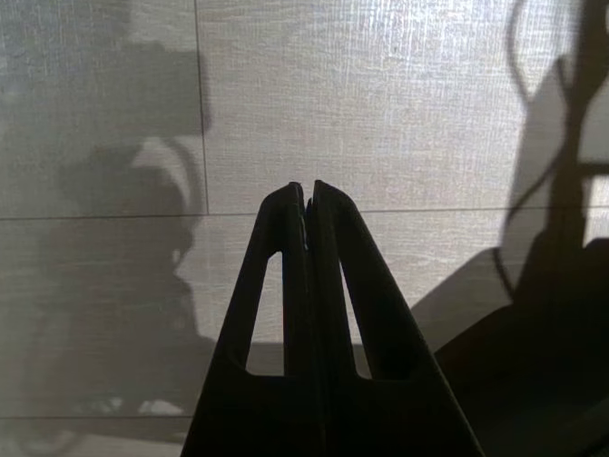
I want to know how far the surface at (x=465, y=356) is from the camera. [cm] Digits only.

52.3

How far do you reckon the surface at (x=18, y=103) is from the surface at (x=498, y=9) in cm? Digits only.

34.8

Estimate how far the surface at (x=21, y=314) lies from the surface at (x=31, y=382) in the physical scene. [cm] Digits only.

7.1

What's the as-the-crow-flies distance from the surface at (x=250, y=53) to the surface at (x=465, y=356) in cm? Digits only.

31.1

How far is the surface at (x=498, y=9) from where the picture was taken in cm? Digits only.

41.7

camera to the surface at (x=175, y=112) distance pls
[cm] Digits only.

42.9

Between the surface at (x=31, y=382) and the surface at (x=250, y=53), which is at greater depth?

surface at (x=31, y=382)

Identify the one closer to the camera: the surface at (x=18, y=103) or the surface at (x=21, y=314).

surface at (x=18, y=103)

